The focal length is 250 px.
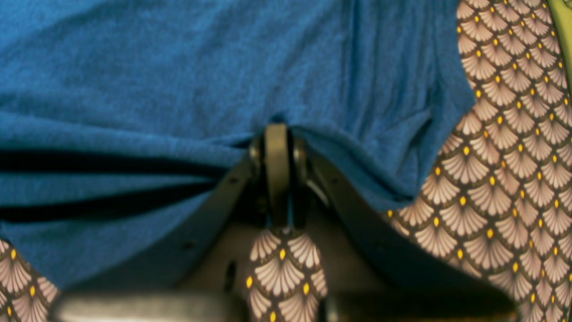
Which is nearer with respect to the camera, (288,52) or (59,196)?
(59,196)

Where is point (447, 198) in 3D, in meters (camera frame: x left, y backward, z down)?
(-0.127, -0.192, 0.029)

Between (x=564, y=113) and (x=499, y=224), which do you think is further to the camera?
(x=564, y=113)

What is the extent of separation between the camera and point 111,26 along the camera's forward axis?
18.6cm

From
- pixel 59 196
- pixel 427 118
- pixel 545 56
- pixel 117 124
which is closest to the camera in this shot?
pixel 59 196

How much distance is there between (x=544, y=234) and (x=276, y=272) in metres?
0.216

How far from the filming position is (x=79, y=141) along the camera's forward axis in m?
0.137

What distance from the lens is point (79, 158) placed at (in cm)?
14.3

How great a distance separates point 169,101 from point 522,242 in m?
0.291

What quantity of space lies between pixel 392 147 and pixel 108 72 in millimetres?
220

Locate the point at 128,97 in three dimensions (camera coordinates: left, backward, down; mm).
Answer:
(115, -179, -47)

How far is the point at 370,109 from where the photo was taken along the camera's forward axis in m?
0.193

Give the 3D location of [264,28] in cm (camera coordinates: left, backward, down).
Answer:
(1.8, -20.1, -10.9)

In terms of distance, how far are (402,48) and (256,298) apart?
22.7 centimetres

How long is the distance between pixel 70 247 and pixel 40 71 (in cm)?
13.1

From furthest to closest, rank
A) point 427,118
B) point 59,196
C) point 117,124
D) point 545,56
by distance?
point 545,56 > point 427,118 > point 117,124 > point 59,196

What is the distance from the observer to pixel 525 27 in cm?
23.7

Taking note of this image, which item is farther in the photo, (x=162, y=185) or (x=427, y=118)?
(x=427, y=118)

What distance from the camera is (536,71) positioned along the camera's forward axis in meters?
0.226

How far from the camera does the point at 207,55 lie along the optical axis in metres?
0.191

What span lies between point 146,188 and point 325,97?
0.141m

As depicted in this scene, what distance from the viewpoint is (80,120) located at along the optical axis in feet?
0.552

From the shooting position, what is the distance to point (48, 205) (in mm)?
140
